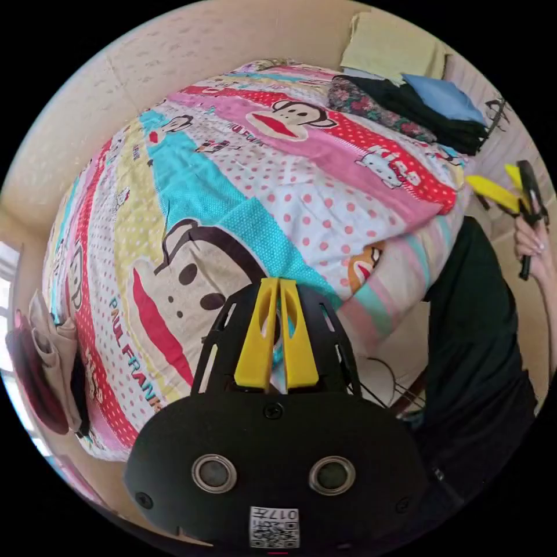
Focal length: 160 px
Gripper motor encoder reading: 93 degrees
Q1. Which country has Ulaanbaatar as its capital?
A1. Mongolia

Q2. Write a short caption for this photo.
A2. A gripper reaches over a brightly patterned bed.

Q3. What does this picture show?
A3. A black gripper with yellow fingers is held over a bed covered in a colorful cartoon-print cover, with folded clothes on it and a person holding another yellow-tipped gripper at the right.

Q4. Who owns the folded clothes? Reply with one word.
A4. Unknown

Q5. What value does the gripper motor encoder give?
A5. 93 degrees

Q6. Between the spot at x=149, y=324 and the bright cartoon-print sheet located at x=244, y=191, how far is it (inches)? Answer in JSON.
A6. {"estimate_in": 8.7}

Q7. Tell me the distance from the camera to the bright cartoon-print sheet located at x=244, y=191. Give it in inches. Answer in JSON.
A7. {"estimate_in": 8.5}

